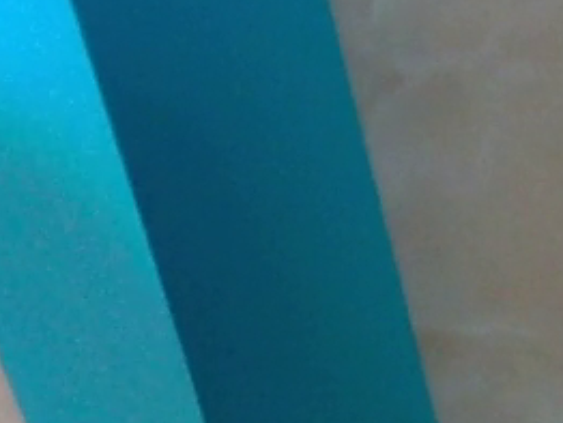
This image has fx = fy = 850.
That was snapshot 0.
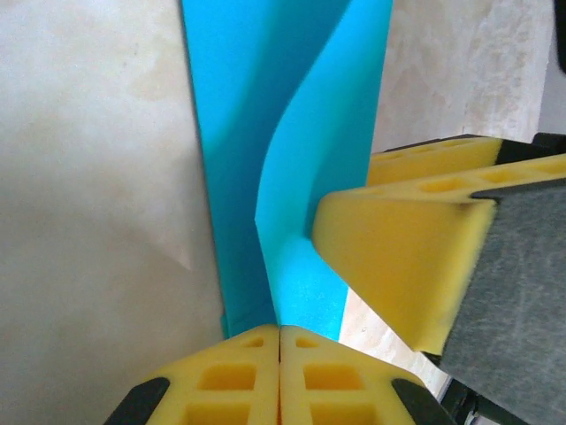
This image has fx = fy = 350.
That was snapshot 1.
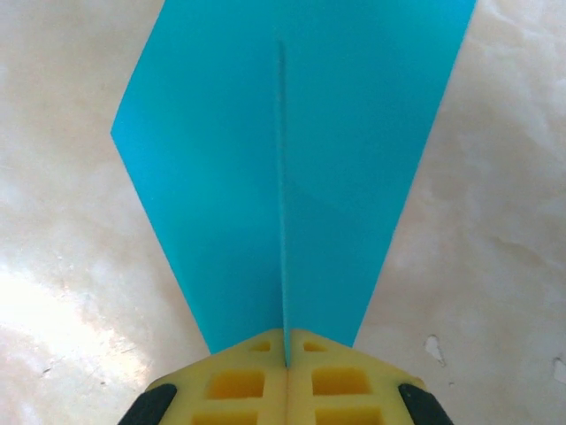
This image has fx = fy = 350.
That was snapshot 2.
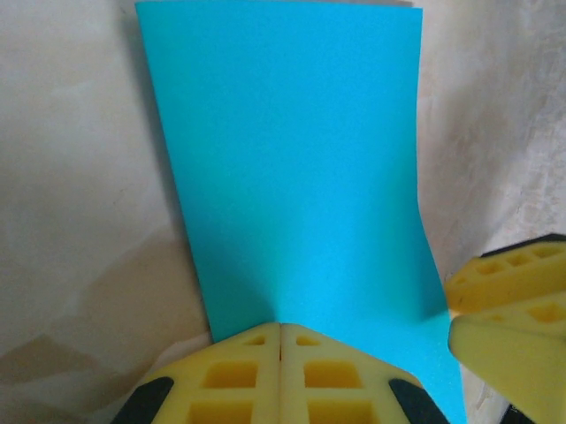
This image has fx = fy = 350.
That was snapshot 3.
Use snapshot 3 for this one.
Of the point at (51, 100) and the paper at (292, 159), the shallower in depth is the point at (51, 100).
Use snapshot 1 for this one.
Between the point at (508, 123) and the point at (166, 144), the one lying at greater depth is the point at (508, 123).
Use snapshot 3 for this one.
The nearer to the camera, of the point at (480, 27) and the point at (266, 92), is the point at (266, 92).
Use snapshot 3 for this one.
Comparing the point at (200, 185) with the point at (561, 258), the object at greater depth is the point at (561, 258).
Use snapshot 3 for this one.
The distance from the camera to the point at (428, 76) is 12.9 cm.
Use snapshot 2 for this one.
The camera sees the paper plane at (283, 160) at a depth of 11.3 cm.
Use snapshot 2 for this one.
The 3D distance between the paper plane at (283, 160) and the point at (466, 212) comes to 6.8 cm.
